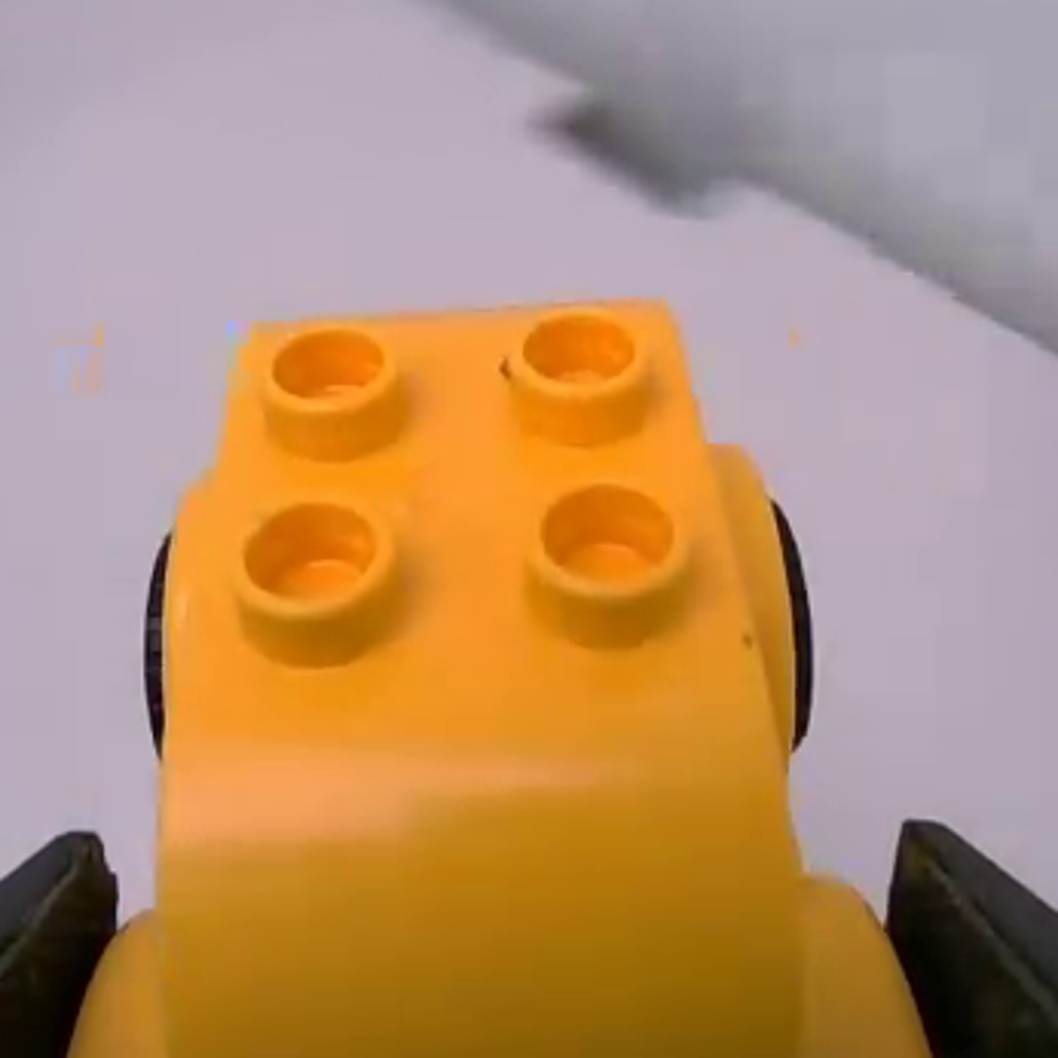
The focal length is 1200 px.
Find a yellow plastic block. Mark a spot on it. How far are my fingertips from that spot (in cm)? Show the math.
Where the fingertips would meet: at (507, 897), depth: about 9.5 cm
Yellow plastic block: at (478, 869), depth: about 6.1 cm
Ahead = object depth - fingertip depth = 6.1 - 9.5 = -3.4 cm
Right of the fingertips: about -0.2 cm
Down from the fingertips: about -1.4 cm
Distance = sqrt(ahead^2 + right^2 + down^2) = sqrt((-3.4)^2 + (-0.2)^2 + (-1.4)^2) = 3.7 cm
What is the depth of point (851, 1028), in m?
0.078
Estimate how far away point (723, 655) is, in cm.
6.5
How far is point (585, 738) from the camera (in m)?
0.063
